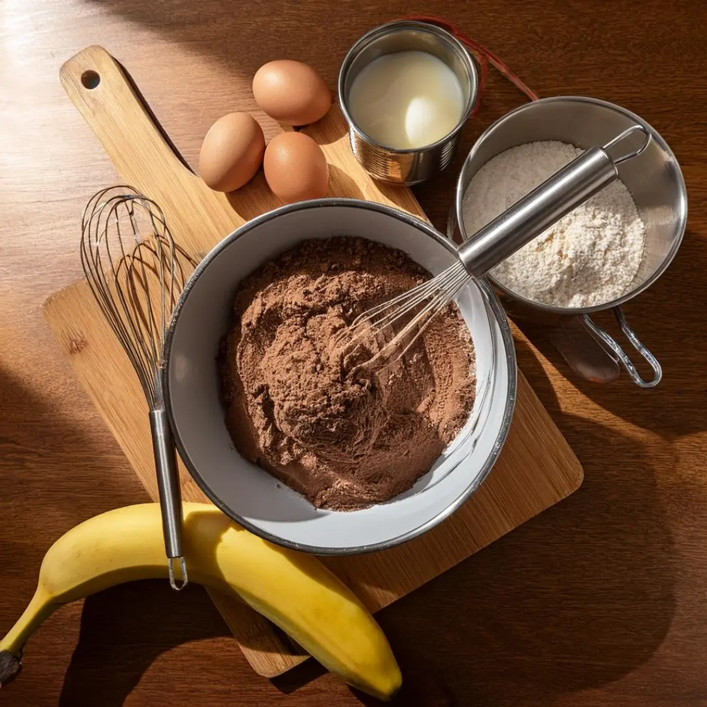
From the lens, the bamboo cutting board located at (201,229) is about 25.7 inches away.
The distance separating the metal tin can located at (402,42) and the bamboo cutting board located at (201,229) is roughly 7.4 inches.
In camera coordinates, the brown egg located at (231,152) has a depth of 24.6 inches.
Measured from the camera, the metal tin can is 25.0 inches away.
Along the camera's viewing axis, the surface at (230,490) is 22.6 inches out.
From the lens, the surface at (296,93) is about 24.8 inches away.
